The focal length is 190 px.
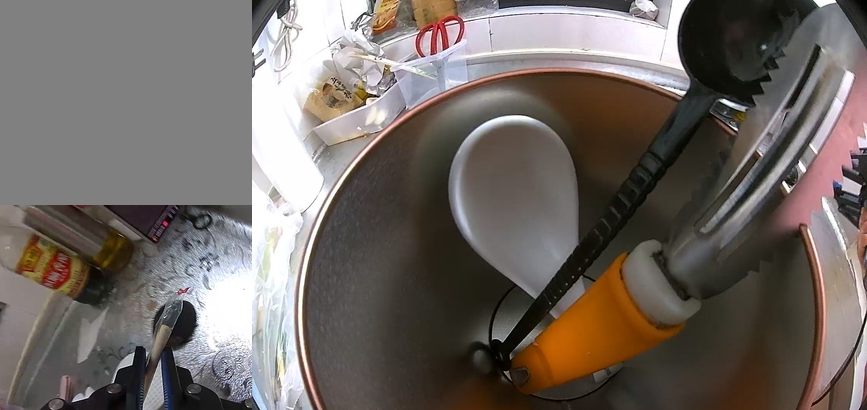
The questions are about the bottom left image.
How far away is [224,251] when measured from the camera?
6.38 inches

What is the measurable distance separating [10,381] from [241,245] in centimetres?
59.4

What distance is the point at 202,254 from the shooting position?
182 mm

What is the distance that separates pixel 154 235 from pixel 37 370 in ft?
1.375

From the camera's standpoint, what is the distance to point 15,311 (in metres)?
0.345

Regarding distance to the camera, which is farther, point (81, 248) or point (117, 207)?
point (81, 248)

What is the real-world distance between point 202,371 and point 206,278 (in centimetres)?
8.7

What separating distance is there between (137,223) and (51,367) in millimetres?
326

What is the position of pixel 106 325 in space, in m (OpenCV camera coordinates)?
(-0.027, 0.026, 0.265)

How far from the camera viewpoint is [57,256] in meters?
0.248

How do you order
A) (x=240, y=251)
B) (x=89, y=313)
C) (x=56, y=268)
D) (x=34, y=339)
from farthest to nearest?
1. (x=34, y=339)
2. (x=89, y=313)
3. (x=56, y=268)
4. (x=240, y=251)

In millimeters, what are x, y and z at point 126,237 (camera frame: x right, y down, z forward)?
(0, -107, 273)

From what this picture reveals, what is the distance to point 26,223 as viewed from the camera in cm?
21.3

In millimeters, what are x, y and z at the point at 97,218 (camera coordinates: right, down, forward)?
(-44, -125, 246)

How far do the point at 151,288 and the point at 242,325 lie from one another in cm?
11.8

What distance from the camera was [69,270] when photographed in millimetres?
261

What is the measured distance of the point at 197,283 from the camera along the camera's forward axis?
175mm

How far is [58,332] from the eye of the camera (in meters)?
0.384

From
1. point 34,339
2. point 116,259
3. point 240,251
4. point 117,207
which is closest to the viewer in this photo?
point 240,251

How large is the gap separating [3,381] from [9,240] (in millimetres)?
419

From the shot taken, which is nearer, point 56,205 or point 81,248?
point 56,205

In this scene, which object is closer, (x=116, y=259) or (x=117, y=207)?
(x=117, y=207)

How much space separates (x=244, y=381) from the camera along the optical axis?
11.4cm
